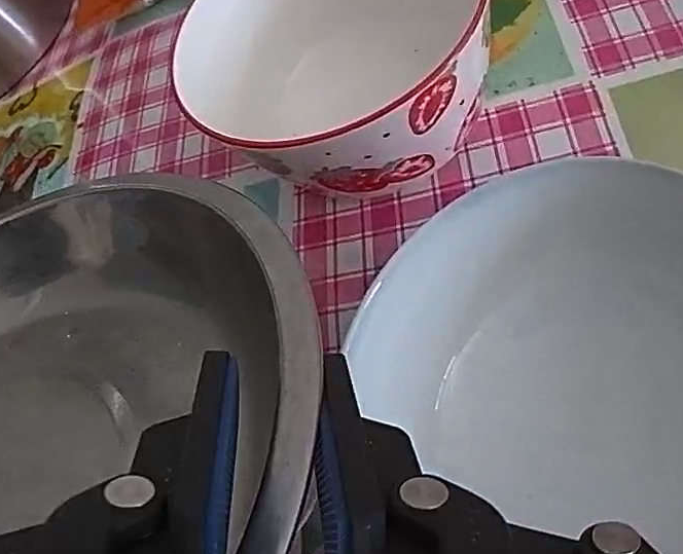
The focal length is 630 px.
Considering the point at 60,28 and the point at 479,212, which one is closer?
the point at 479,212

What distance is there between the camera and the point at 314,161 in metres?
0.185

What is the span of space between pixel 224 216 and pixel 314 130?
0.317 feet

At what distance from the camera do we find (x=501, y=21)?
9.51 inches

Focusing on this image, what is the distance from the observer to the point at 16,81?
37.8 centimetres

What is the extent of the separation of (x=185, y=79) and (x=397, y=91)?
8.1 centimetres

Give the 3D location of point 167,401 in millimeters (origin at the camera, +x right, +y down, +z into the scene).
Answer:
(-46, 34, 165)

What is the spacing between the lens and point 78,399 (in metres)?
0.178

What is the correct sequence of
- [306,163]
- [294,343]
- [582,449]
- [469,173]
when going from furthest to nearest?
1. [469,173]
2. [306,163]
3. [582,449]
4. [294,343]

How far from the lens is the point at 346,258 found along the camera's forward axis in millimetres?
226

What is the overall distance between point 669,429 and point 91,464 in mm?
154

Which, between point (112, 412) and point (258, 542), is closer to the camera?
point (258, 542)

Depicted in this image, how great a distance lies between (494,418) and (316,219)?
4.29 inches

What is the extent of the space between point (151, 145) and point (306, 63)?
88mm

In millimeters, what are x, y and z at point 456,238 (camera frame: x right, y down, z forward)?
(29, -9, 160)

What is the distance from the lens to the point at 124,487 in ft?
0.265

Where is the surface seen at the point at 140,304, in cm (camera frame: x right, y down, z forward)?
(-6.1, 0.9, 18.6)

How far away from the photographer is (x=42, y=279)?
0.202 m

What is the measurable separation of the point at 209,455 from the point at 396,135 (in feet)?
0.378

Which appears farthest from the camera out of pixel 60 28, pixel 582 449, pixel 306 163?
pixel 60 28

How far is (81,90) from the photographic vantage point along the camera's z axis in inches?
13.11

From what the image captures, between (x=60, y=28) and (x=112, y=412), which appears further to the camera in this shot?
(x=60, y=28)

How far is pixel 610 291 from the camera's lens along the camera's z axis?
0.156 metres
